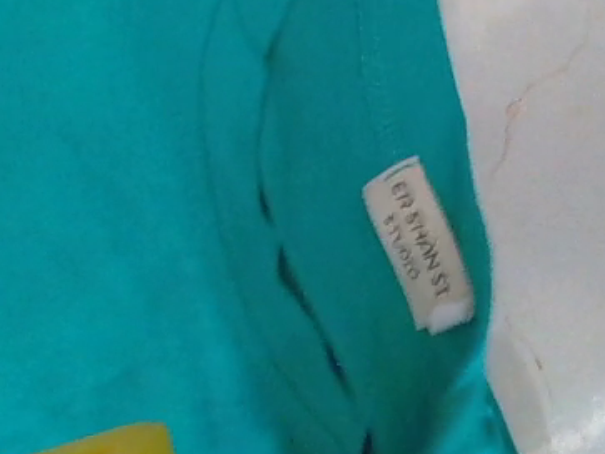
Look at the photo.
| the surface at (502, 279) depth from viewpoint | 0.19 m |
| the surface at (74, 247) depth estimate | 0.18 m |
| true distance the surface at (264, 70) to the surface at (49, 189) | 0.06 m |
